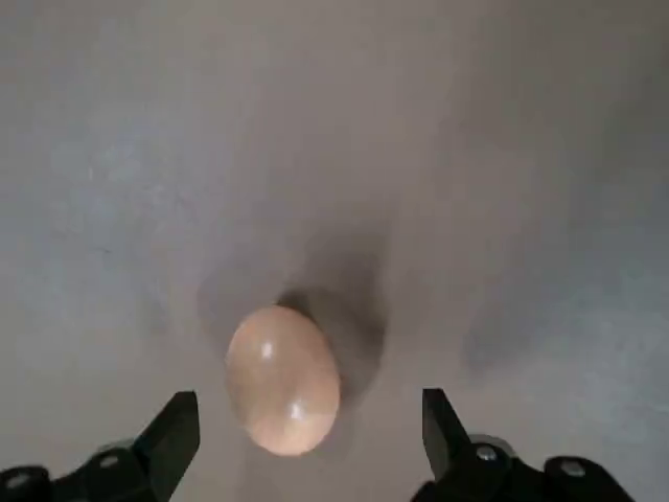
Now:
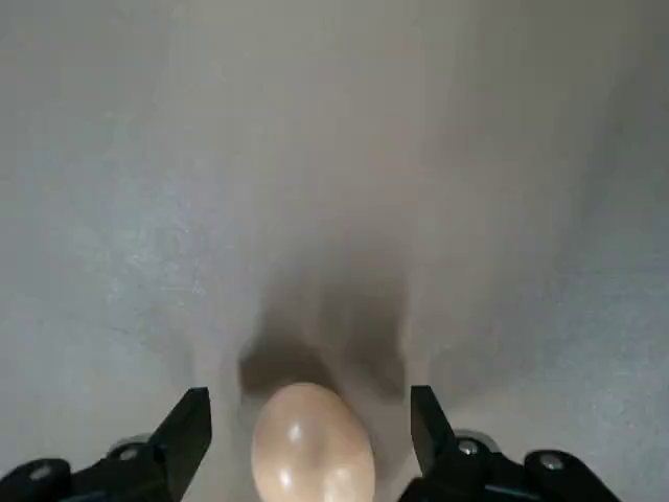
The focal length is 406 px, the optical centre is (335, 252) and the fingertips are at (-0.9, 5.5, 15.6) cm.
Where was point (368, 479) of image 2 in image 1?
[333, 400]
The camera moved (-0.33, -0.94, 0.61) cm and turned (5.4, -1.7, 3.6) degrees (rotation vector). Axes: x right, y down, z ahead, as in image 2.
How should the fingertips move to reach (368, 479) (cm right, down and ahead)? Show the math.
Same point in image 1: (333, 400)
Lens distortion: small
Without the rotation = (333, 400) rotated by (-5.4, 1.7, -3.6) degrees = (356, 445)
Shift in y = 445 − 479 = -34 px
Pixels from centre = 445 − 252 = 193 px
Depth = (focal length × move down − pixels from centre × move ahead) / shift = (406 × (-0.94) − 193 × 0.61) / (-34) = (-381.64 − 117.73) / (-34) = -499.37 / (-34) = 14.7 cm
Right of the camera = (x − centre x) × depth / focal length = (368 − 335) × 14.7 / 406 = 1.2 cm
Down from the camera = (y − centre y) × depth / focal length = (479 − 252) × 14.7 / 406 = 8.2 cm
Offset = (right, down, depth) − fingertips = (1.2, 8.2, 14.7) − (-0.9, 5.5, 15.6) = (2.1, 2.7, -0.9) cm
Between the fingers? no
